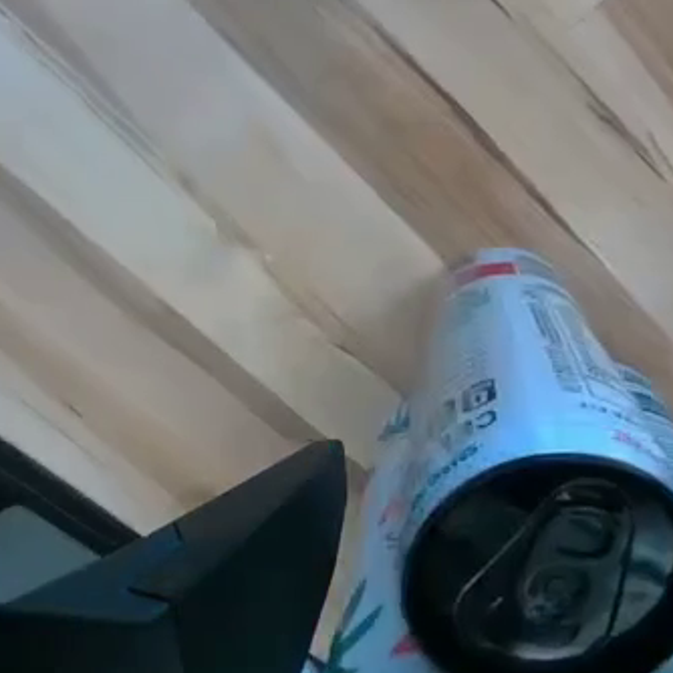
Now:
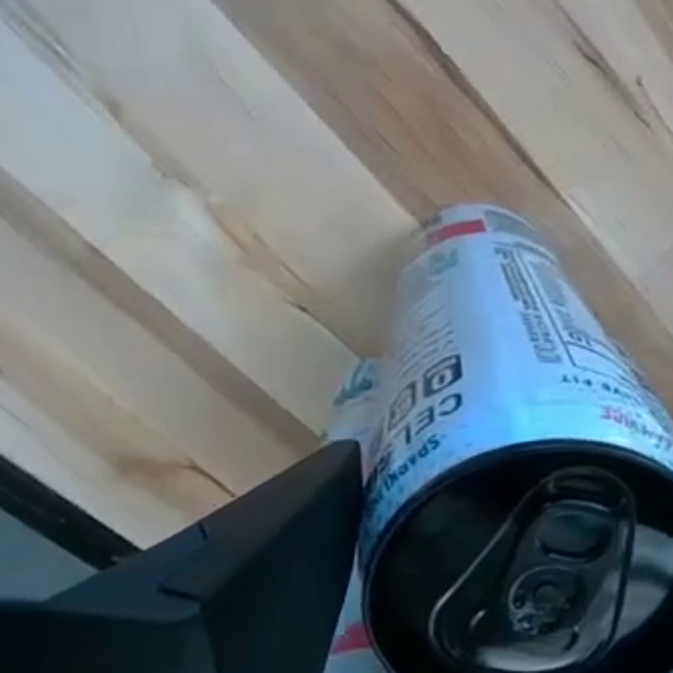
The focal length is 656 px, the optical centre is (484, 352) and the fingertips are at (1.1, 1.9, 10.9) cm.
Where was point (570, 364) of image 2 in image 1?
[588, 394]
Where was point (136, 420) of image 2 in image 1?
[198, 457]
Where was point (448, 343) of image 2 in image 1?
[483, 369]
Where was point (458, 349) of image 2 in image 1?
[492, 374]
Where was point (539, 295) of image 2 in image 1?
[563, 333]
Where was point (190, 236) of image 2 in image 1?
[250, 292]
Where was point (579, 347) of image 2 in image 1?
[596, 381]
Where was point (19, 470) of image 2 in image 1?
[92, 503]
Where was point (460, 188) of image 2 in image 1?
[486, 234]
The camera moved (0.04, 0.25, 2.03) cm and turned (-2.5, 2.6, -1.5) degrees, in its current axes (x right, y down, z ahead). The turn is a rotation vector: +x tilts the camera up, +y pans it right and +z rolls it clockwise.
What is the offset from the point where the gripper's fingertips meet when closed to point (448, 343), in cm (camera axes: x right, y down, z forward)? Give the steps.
Match in image 1: (483, 369)
Lens distortion: small
Corrected for the turn = (483, 369) rotated by (2.5, -2.6, 1.5) degrees = (453, 340)
Parallax in x = 453 - 448 = 5 px, too small to triangulate
Depth ≈ 12.0 cm
Right of the camera = (x - centre x) × depth / focal length = (448 - 484) × 12.0 / 656 = -0.7 cm
Down from the camera = (y - centre y) × depth / focal length = (343 - 352) × 12.0 / 656 = -0.2 cm
Offset = (right, down, depth) - fingertips = (-0.7, -0.2, 12.0) - (1.1, 1.9, 10.9) = (-1.8, -2.1, 1.1) cm
Between the fingers? no
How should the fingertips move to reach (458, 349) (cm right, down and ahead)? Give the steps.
Match in image 1: (492, 374)
Lens distortion: small
Corrected for the turn = (492, 374) rotated by (2.5, -2.6, 1.5) degrees = (462, 345)
Parallax in x = 462 - 458 = 4 px, too small to triangulate
Depth ≈ 11.6 cm
Right of the camera = (x - centre x) × depth / focal length = (458 - 484) × 11.6 / 656 = -0.5 cm
Down from the camera = (y - centre y) × depth / focal length = (349 - 352) × 11.6 / 656 = -0.1 cm
Offset = (right, down, depth) - fingertips = (-0.5, -0.1, 11.6) - (1.1, 1.9, 10.9) = (-1.6, -2.0, 0.7) cm
Between the fingers? maybe
